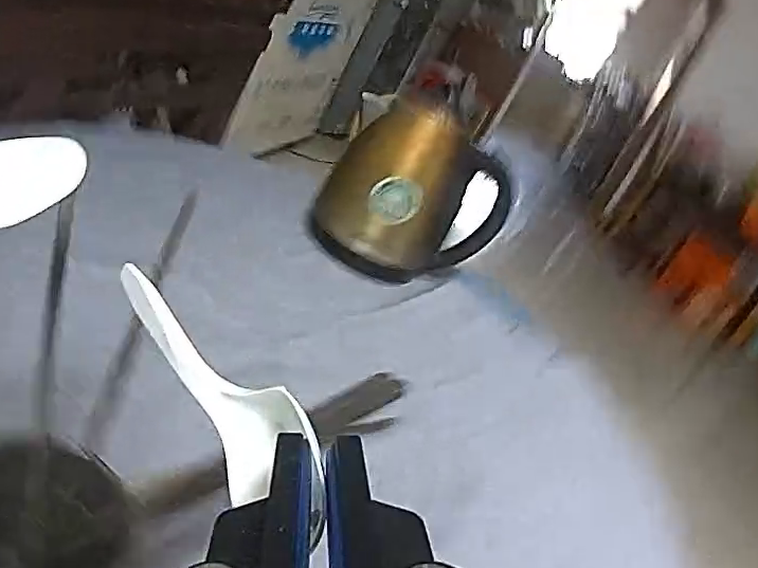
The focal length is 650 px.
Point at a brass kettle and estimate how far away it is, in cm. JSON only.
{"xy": [383, 211], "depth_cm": 73.7}
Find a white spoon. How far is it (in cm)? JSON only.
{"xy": [13, 178], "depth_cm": 17.7}
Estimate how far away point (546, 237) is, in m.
3.514
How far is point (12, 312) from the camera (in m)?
0.455
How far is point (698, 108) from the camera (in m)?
4.133
